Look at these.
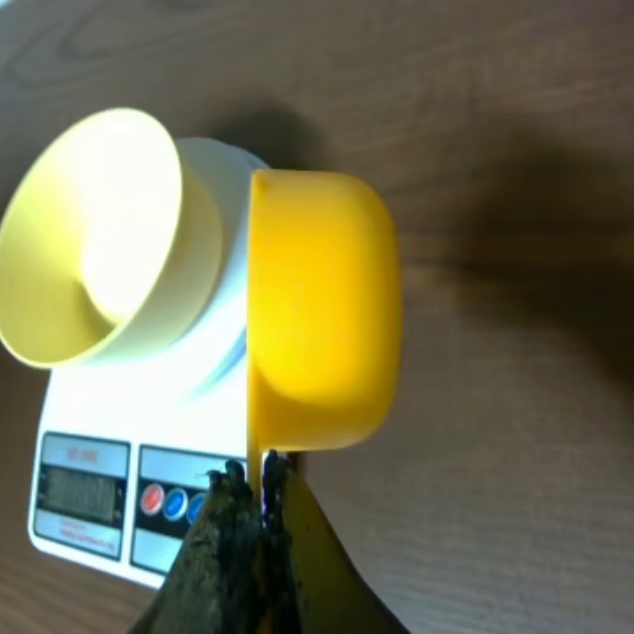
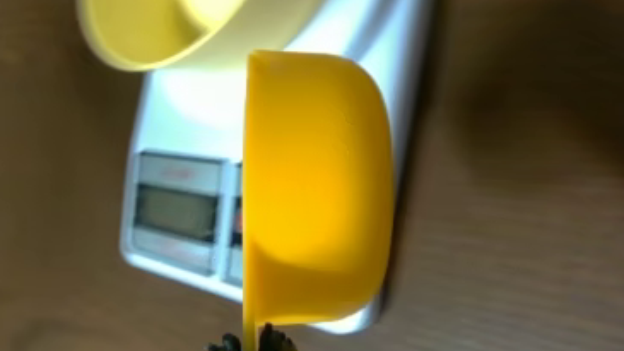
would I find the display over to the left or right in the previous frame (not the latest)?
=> Left
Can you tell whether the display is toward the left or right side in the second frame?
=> Left
